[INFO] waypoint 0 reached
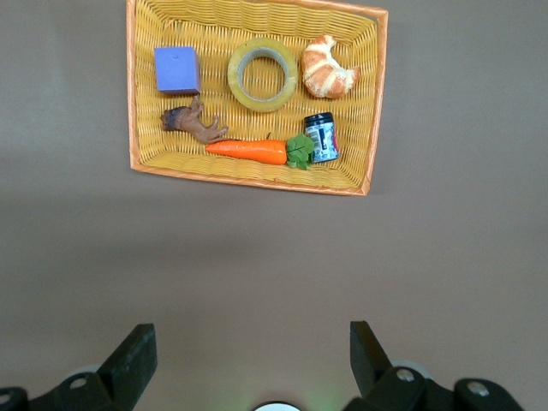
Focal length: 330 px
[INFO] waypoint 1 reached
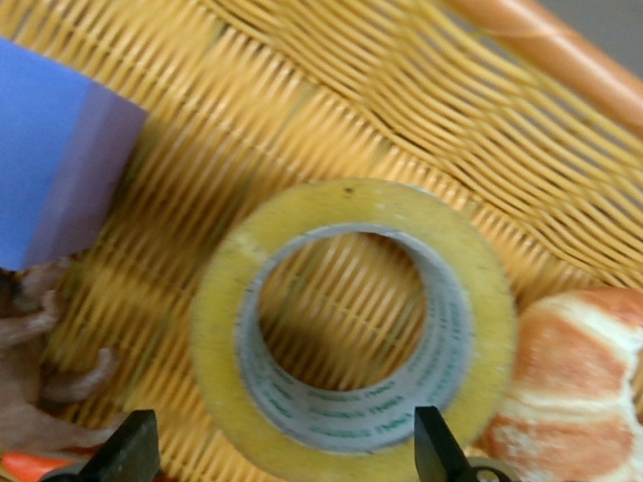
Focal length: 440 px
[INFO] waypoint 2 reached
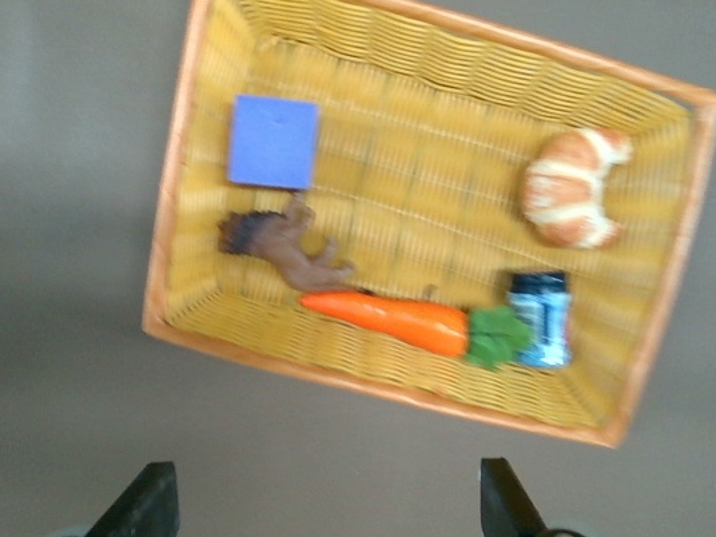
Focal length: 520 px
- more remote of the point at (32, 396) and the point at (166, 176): point at (32, 396)
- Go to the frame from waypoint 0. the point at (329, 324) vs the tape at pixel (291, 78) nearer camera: tape at pixel (291, 78)
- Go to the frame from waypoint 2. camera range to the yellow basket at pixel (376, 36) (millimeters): 392
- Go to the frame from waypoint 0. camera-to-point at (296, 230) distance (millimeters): 607
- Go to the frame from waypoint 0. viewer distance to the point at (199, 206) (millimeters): 593
